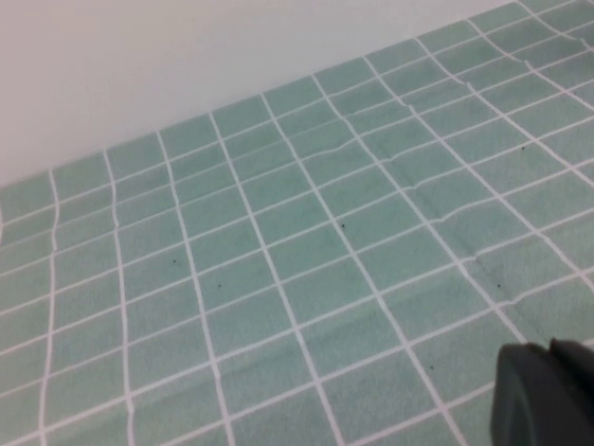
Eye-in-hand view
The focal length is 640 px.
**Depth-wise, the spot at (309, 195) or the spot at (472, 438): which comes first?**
Pretty sure it's the spot at (472, 438).

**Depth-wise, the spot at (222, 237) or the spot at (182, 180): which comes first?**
Pretty sure it's the spot at (222, 237).

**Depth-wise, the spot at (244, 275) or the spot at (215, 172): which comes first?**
Pretty sure it's the spot at (244, 275).

